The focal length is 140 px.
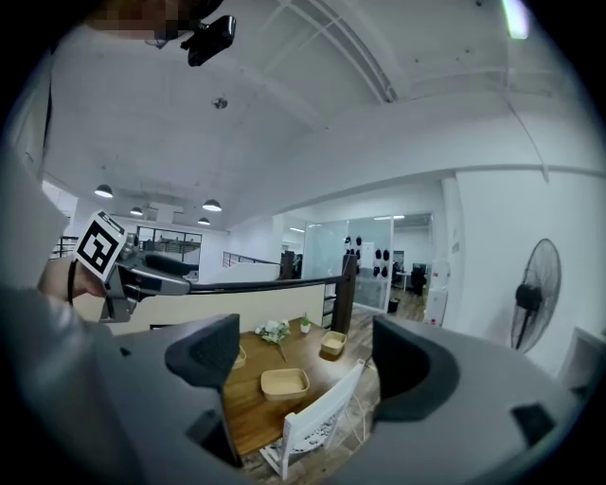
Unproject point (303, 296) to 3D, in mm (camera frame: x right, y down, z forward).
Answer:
(-8, 409, 1095)

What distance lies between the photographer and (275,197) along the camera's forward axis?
10.329 ft

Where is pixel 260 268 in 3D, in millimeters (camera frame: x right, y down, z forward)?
(-803, 424, 2539)

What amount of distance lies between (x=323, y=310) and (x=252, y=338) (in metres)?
0.73

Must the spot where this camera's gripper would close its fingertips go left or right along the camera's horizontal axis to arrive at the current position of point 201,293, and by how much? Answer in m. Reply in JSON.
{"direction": "left", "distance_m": 0.522}

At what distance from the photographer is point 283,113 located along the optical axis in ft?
6.39

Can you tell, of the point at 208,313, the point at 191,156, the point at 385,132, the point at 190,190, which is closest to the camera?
the point at 208,313

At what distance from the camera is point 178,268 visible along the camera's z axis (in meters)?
0.23

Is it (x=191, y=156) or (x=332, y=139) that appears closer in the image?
(x=332, y=139)

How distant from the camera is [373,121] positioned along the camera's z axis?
1.50 metres

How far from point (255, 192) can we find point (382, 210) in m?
3.55

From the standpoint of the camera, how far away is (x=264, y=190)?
140.38 inches

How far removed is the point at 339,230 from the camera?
4155 mm

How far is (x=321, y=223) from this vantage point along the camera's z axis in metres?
4.63

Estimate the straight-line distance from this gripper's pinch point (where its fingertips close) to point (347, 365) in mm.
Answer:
701

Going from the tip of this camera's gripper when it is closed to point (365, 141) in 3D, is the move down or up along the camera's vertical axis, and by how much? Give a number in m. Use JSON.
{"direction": "up", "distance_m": 1.467}

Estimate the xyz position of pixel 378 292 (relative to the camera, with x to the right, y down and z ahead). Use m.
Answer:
(1.788, 1.134, 3.148)

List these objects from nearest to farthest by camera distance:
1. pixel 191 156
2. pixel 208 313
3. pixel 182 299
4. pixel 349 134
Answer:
pixel 182 299 < pixel 208 313 < pixel 349 134 < pixel 191 156

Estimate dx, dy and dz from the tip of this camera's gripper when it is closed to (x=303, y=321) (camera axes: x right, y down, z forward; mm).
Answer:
(0, 439, 752)

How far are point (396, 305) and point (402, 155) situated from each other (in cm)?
319.8

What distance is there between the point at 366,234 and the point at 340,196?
1.87 metres

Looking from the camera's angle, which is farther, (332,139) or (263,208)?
(263,208)

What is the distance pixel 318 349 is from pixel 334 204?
4.13 m

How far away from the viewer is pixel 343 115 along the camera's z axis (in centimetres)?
188.4

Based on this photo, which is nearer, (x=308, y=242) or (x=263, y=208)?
(x=263, y=208)

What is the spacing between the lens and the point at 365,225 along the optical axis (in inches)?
140.18

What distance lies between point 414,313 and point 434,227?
2.09m
